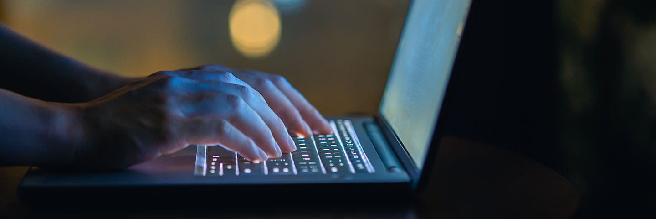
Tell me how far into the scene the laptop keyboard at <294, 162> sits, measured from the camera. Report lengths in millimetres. 424mm
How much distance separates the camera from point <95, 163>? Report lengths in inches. 15.6in
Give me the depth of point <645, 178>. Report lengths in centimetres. 57.7cm
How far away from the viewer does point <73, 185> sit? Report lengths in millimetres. 373mm
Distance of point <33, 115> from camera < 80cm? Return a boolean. True
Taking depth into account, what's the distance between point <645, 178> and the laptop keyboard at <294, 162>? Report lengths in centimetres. 32.7cm
